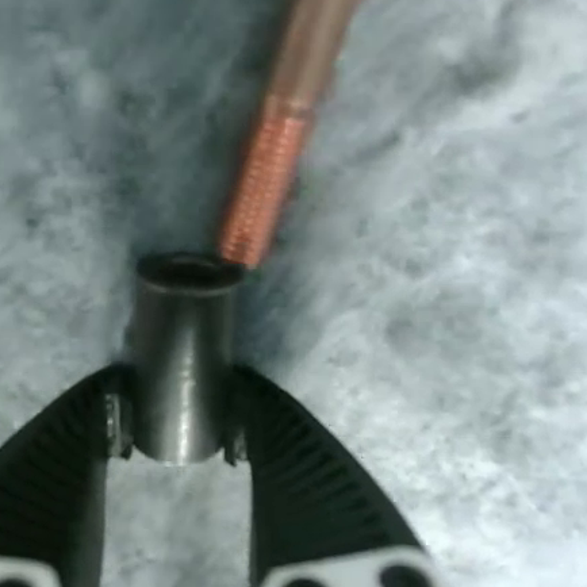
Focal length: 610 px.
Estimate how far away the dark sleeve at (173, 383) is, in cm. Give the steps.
Real span ≈ 3.6 cm
Edges: (163, 461), (192, 253)
Apparent span = √((192 - 163)² + (461 - 253)²) = 210 px
Distance = focal length · real span / apparent span = 610 · 3.6 / 210 = 10.5 cm
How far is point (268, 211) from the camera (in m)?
0.097
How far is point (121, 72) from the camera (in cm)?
9.4
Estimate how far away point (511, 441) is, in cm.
11.7
